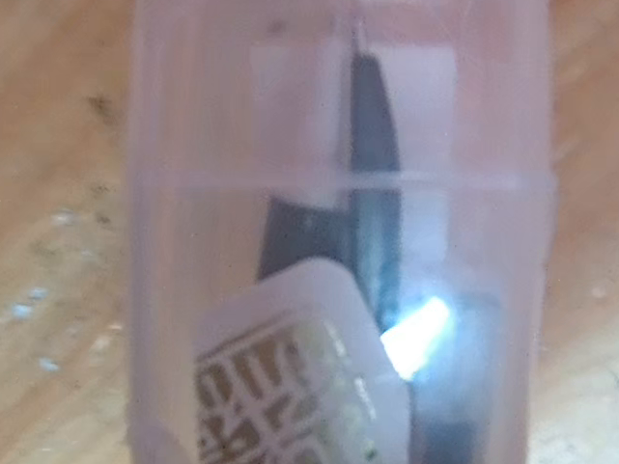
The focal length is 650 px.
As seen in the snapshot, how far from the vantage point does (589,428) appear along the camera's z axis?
13.6 centimetres

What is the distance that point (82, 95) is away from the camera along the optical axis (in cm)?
15.6

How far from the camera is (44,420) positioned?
0.541 ft

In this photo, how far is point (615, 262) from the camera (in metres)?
0.133

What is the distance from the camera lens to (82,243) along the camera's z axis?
15.9 cm

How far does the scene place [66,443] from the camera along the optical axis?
16.4 cm

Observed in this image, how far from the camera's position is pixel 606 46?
0.130 metres

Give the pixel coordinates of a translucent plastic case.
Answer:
[336,140]

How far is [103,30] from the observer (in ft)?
0.502
